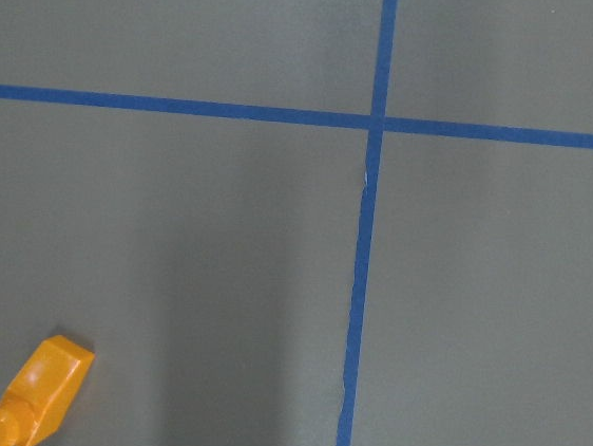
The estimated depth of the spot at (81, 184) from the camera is 0.359 meters.
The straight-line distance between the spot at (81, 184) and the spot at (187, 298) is 0.114 meters.
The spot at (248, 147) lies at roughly 0.351 meters from the camera.
